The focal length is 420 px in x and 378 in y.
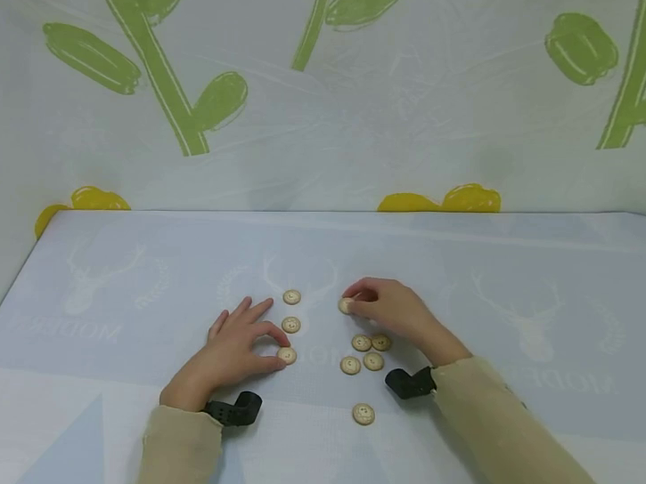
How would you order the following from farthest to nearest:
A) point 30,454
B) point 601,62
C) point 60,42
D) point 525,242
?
point 525,242, point 601,62, point 60,42, point 30,454

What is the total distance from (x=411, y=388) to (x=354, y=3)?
0.49 meters

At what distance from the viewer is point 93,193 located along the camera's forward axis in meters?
0.65

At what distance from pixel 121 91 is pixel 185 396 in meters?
0.44

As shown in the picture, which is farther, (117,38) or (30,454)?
(117,38)

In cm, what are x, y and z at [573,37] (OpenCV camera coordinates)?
(30.2, -27.8, 54.9)

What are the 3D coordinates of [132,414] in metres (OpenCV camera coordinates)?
(-0.216, 0.218, 0.454)

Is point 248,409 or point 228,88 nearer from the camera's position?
point 248,409

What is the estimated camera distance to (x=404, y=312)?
0.48 meters

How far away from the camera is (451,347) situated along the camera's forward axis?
0.46 meters

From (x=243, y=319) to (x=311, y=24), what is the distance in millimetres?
407

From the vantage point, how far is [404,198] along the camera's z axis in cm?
70.9

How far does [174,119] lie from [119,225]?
22.7 cm

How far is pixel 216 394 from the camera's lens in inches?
17.86

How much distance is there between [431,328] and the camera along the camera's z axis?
47.3 centimetres

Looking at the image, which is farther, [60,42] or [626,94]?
[626,94]

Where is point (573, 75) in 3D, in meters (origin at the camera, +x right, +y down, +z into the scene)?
(0.321, -0.242, 0.586)

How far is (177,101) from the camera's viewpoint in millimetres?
547

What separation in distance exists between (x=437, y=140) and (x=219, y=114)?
320 mm

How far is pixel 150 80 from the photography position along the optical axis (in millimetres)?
520

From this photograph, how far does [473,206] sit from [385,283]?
29.1cm

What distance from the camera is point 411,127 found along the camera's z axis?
0.61m

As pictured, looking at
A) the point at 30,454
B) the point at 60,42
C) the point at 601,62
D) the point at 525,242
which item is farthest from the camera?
the point at 525,242
